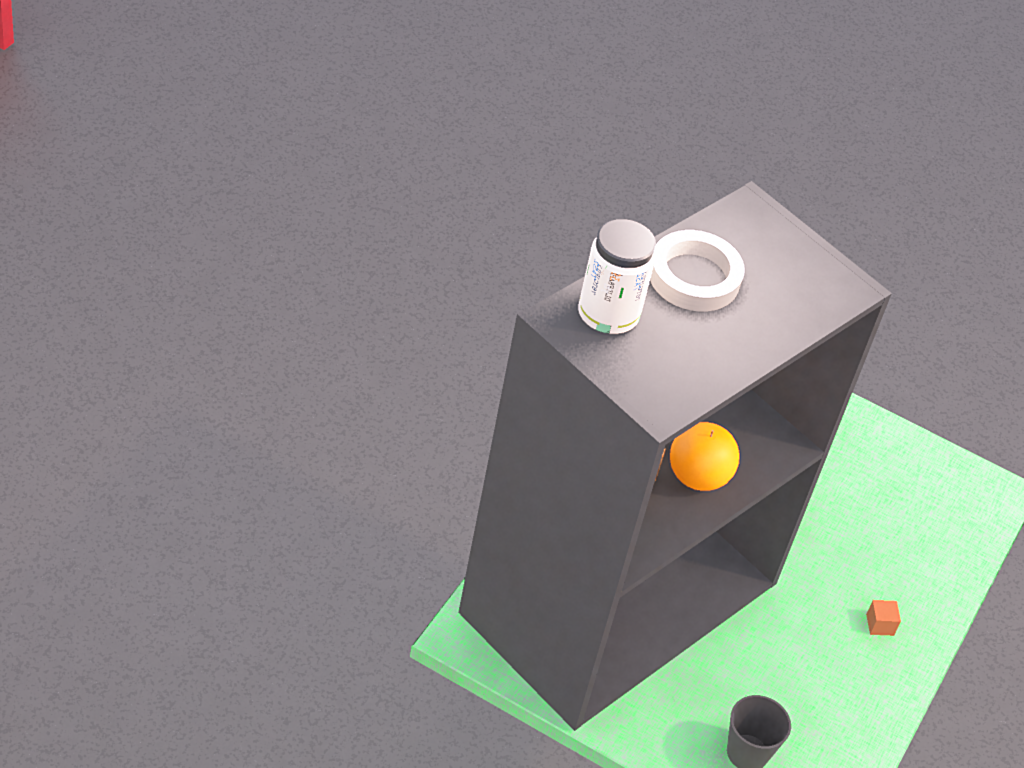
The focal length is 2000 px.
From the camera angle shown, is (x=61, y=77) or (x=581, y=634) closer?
(x=581, y=634)

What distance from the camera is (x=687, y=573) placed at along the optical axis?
2.736 m

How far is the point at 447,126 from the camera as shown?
466.9 cm

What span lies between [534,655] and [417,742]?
42.43 inches

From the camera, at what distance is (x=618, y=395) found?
2.166 m

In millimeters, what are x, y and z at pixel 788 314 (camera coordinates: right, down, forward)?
(315, -79, 2284)

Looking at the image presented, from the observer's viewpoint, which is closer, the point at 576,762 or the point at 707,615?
the point at 707,615

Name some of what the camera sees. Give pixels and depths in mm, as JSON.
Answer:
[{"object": "block", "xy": [883, 617], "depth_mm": 2703}]

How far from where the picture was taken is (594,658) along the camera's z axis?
7.998ft

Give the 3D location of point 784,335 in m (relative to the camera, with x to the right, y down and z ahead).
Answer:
(0.308, -0.055, 2.261)

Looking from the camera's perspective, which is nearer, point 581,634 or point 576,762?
point 581,634

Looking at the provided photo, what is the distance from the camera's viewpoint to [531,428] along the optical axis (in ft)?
7.582

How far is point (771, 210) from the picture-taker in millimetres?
2397

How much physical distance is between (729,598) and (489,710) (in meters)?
1.020

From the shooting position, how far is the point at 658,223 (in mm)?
4547

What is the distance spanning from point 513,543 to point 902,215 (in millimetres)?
2466

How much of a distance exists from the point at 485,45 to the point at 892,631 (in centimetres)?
252.5

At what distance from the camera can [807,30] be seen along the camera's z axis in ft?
16.720
